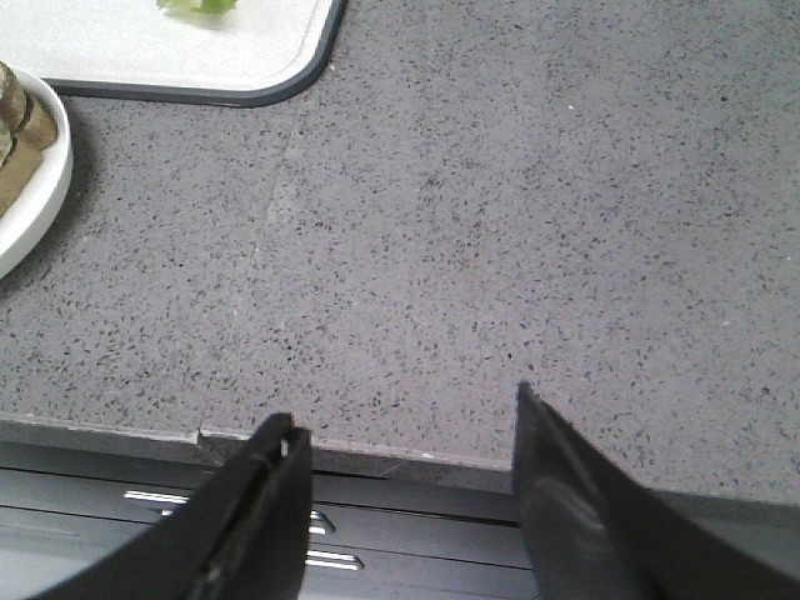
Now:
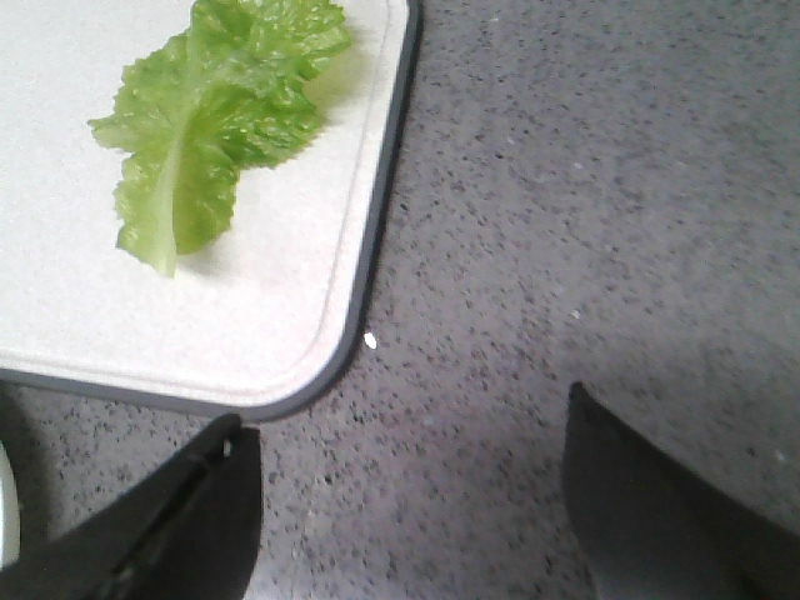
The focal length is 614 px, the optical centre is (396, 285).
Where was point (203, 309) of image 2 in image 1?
[214, 47]
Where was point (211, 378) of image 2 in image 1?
[220, 79]
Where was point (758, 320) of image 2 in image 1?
[581, 50]
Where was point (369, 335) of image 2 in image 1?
[331, 65]
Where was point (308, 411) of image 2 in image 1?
[287, 101]
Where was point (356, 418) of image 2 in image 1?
[321, 103]
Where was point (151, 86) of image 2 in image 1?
out of view
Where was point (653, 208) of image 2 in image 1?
[520, 0]
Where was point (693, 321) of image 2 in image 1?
[542, 51]
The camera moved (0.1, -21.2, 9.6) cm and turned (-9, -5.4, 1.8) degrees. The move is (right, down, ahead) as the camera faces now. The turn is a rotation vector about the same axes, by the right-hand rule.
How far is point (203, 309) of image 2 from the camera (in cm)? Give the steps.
Same point in image 1: (214, 47)
Lens distortion: small
Corrected for the turn = (214, 47) rotated by (9, 5.4, -1.8) degrees = (255, -59)
Parallax in y = -59 - 309 = -368 px
Pixels from centre = -59 - 285 = -344 px
Depth = (focal length × move down - pixels from centre × move ahead) / parallax = (614 × (-21.2) - (-344) × 9.6) / (-368) = (-13016.8 - (-3302.4)) / (-368) = -9714.4 / (-368) = 26.4 cm
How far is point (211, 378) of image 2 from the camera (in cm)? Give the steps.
Same point in image 1: (220, 79)
Lens distortion: small
Corrected for the turn = (220, 79) rotated by (9, 5.4, -1.8) degrees = (263, -24)
Parallax in y = -24 - 378 = -402 px
Pixels from centre = -24 - 285 = -309 px
Depth = (focal length × move down - pixels from centre × move ahead) / parallax = (614 × (-21.2) - (-309) × 9.6) / (-402) = (-13016.8 - (-2966.4)) / (-402) = -10050.4 / (-402) = 25.0 cm
